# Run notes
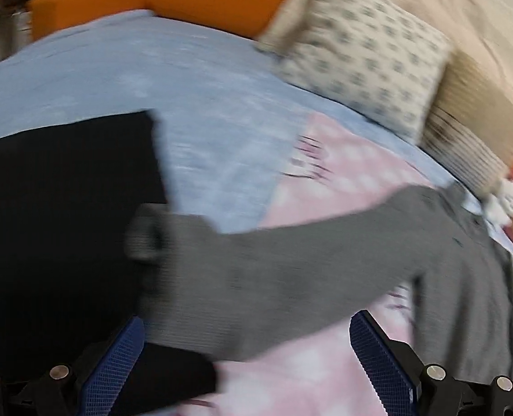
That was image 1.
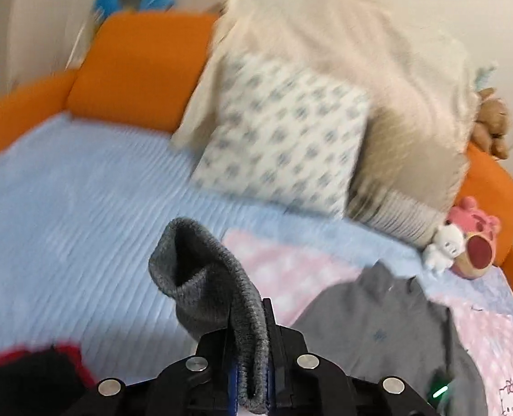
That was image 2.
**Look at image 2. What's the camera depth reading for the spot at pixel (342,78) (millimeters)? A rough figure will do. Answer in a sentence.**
Along the camera's viewing axis, the spot at pixel (342,78) is 655mm out.

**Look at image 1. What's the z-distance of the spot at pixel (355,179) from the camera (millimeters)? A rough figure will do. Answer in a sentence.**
By my estimate, the spot at pixel (355,179) is 426mm from the camera.

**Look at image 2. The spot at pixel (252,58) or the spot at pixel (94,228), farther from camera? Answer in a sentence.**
In terms of distance to the camera, between the spot at pixel (252,58) and the spot at pixel (94,228) the larger belongs to the spot at pixel (252,58).

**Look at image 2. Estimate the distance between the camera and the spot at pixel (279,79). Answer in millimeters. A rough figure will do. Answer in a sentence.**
The z-distance from the camera to the spot at pixel (279,79) is 549mm.

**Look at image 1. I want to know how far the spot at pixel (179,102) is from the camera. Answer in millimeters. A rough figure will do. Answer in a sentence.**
The spot at pixel (179,102) sits 388mm from the camera.

